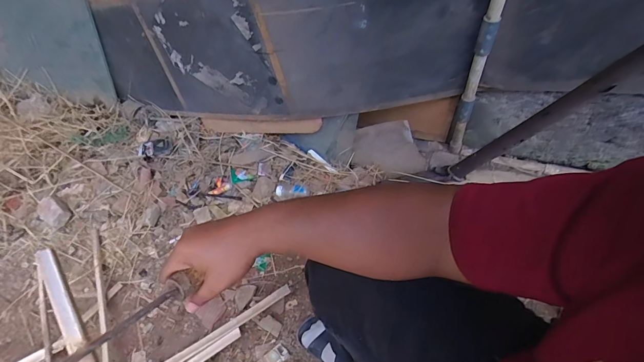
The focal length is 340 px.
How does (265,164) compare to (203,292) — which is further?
(265,164)

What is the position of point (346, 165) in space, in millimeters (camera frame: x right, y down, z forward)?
(74, -48, 1033)

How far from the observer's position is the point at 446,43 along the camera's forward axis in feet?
2.691

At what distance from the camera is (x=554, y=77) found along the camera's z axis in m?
0.858

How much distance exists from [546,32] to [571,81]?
0.166 metres

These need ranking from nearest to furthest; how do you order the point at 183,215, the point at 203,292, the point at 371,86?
the point at 203,292
the point at 371,86
the point at 183,215

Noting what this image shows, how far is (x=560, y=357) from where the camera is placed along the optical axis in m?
0.273

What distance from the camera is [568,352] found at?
0.264m

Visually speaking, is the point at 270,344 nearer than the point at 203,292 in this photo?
No

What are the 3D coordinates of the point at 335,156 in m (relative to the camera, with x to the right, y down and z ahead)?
(0.042, -0.075, 1.049)

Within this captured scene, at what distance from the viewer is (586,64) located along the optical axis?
82.6 cm

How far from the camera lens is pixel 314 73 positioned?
2.901 feet

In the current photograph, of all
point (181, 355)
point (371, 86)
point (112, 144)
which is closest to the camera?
point (181, 355)

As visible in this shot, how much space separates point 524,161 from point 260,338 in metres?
0.917

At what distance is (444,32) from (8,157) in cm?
138.7

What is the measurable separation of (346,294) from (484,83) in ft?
2.378

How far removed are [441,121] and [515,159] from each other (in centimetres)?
26.1

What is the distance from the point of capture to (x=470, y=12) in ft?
2.617

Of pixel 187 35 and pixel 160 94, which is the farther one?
pixel 160 94

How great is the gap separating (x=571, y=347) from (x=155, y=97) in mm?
1299

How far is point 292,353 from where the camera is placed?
2.555 feet

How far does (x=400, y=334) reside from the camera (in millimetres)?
398

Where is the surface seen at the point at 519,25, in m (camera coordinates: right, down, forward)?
(0.454, -0.358, 0.780)
